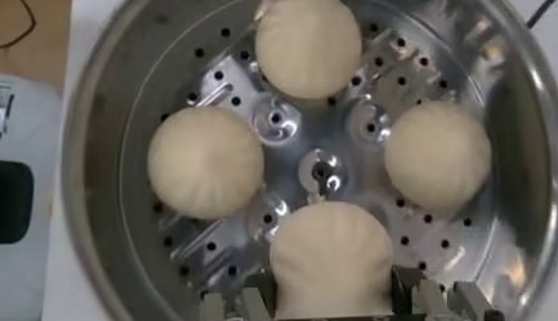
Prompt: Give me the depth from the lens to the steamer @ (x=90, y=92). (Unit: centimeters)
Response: 24.0cm, roughly.

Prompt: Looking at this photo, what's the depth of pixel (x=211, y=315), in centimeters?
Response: About 16.0cm.

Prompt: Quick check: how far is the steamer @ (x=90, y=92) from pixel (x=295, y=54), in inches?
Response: That's roughly 4.5in.

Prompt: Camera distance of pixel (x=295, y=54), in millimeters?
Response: It's 249mm away.

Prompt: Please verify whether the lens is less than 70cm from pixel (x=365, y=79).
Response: Yes

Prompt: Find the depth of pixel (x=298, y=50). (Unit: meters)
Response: Pixel (x=298, y=50) sits about 0.248m away.

